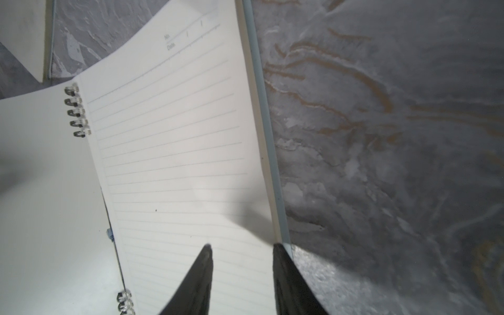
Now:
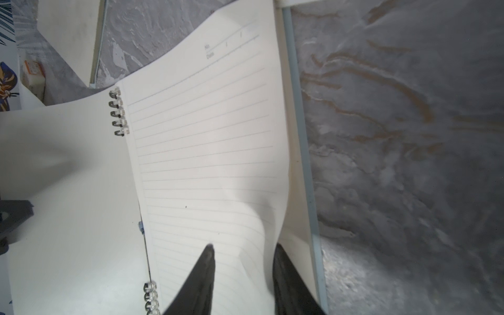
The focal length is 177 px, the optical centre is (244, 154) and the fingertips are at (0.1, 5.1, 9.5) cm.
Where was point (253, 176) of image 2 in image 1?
[223, 174]
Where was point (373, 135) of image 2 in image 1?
[337, 127]
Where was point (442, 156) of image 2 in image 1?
[401, 145]
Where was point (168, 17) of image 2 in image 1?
[125, 4]
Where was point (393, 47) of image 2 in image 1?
[353, 35]
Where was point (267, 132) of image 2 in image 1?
[235, 128]
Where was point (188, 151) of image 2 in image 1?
[154, 150]
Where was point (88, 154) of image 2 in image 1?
[45, 158]
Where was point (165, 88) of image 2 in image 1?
[126, 83]
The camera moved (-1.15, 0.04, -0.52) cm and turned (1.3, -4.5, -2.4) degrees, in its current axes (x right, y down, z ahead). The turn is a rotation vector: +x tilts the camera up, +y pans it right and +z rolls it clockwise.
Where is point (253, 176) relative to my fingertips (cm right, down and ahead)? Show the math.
In image 1: (223, 174)
Lens distortion: small
Without the rotation = (223, 174) rotated by (-1.3, 4.5, 2.4) degrees = (236, 177)
Shift in x = 236 − 253 = -17 px
Pixels from centre = 236 − 244 = -8 px
Depth = (focal length × move right − pixels from centre × move ahead) / shift = (177 × (-1.15) − (-8) × (-0.52)) / (-17) = (-203.55 − 4.16) / (-17) = -207.71 / (-17) = 12.2 cm
Right of the camera = (x − centre x) × depth / focal length = (253 − 244) × 12.2 / 177 = 0.6 cm
Down from the camera = (y − centre y) × depth / focal length = (176 − 154) × 12.2 / 177 = 1.5 cm
Offset = (right, down, depth) − fingertips = (0.6, 1.5, 12.2) − (0.1, 5.1, 9.5) = (0.5, -3.6, 2.7) cm
Between the fingers? no
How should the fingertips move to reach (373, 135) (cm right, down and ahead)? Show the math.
In image 1: (337, 127)
Lens distortion: small
Without the rotation = (337, 127) rotated by (-1.3, 4.5, 2.4) degrees = (356, 134)
Shift in x = 356 − 373 = -17 px
Pixels from centre = 356 − 244 = 112 px
Depth = (focal length × move right − pixels from centre × move ahead) / shift = (177 × (-1.15) − 112 × (-0.52)) / (-17) = (-203.55 − (-58.24)) / (-17) = -145.31 / (-17) = 8.5 cm
Right of the camera = (x − centre x) × depth / focal length = (373 − 244) × 8.5 / 177 = 6.2 cm
Down from the camera = (y − centre y) × depth / focal length = (135 − 154) × 8.5 / 177 = -0.9 cm
Offset = (right, down, depth) − fingertips = (6.2, -0.9, 8.5) − (0.1, 5.1, 9.5) = (6.1, -6.0, -1.0) cm
Between the fingers? no
